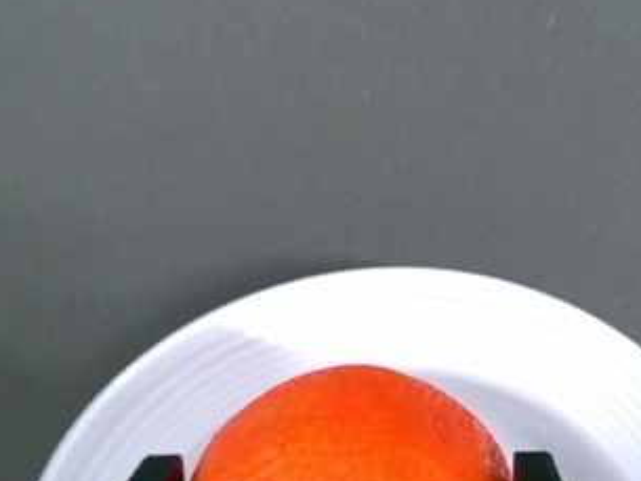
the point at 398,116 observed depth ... 0.245 meters
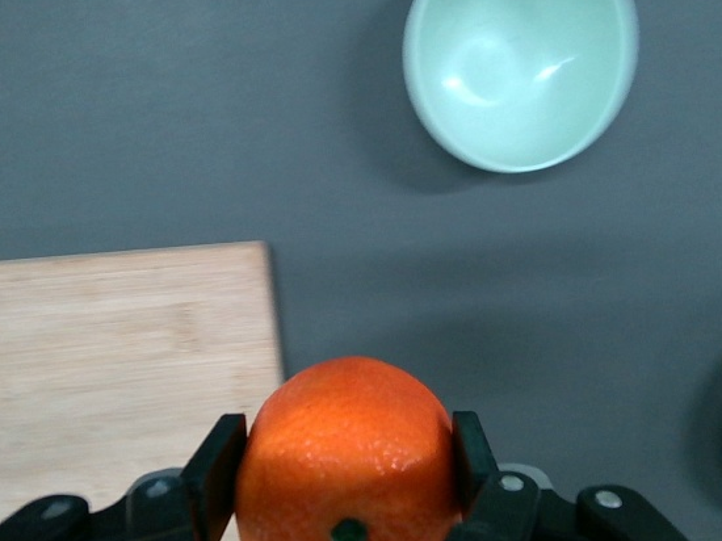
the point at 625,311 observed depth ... 0.396 meters
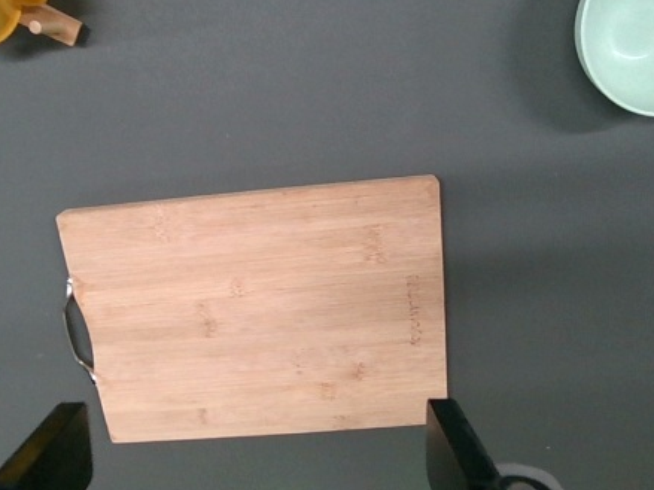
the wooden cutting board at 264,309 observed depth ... 0.521 meters
